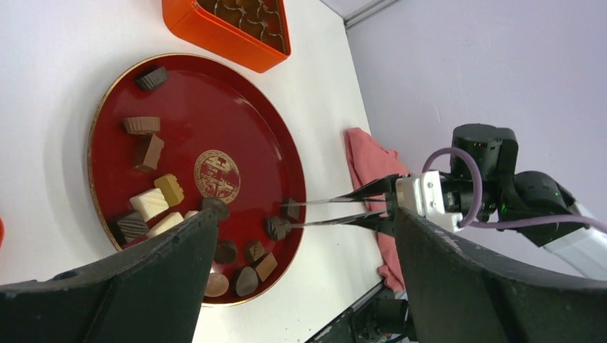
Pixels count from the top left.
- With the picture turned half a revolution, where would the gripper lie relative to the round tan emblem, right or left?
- Left
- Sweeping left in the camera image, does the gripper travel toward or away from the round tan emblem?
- Toward
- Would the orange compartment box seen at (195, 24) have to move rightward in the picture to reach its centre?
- Yes
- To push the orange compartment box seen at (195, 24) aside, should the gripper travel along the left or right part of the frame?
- Left
